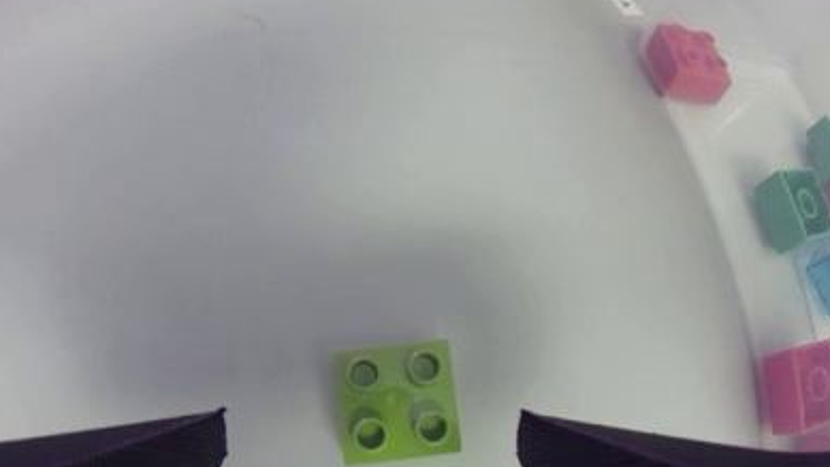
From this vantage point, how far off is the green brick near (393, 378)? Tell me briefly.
5 in, roughly.
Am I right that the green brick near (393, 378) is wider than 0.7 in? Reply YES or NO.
YES.
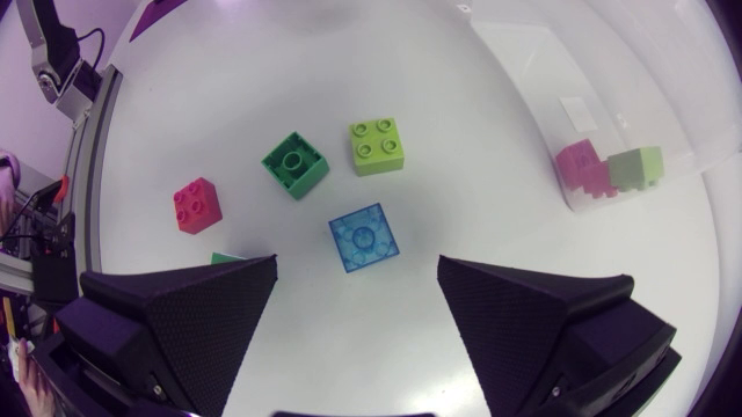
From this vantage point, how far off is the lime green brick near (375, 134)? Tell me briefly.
7 in, roughly.
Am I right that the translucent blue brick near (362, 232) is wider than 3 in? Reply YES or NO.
NO.
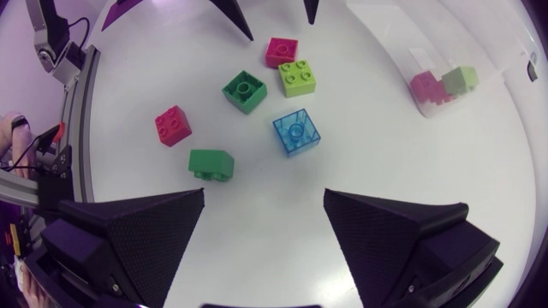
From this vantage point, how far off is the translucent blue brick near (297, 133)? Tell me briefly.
7 in, roughly.
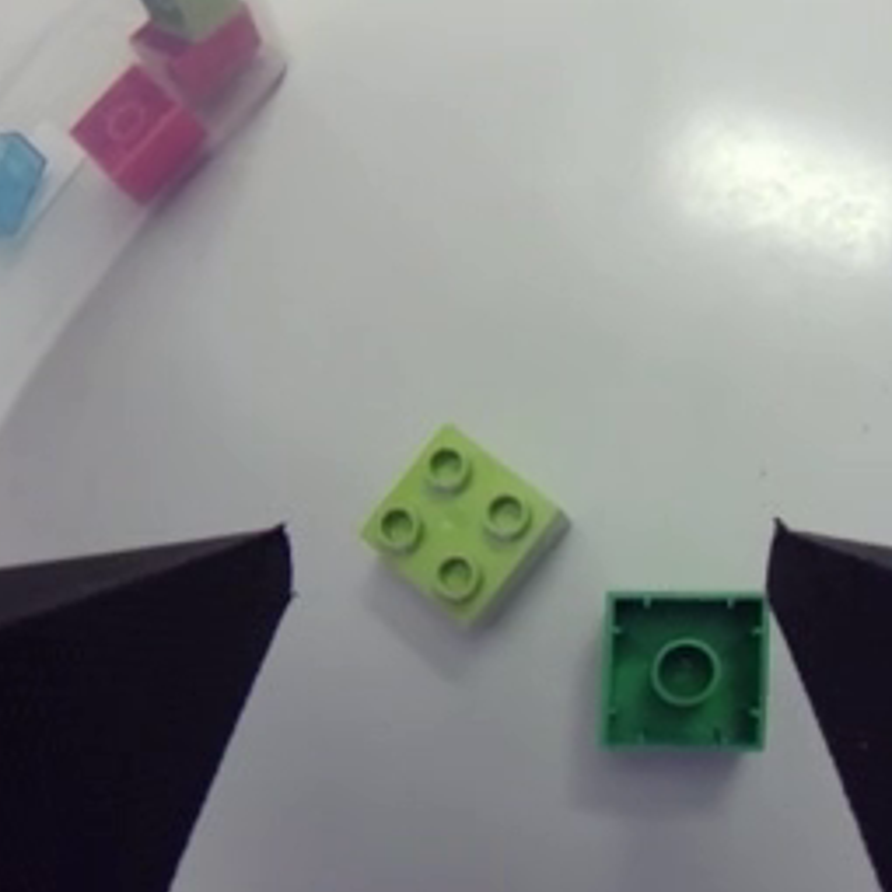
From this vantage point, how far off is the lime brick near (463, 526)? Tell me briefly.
6 in, roughly.
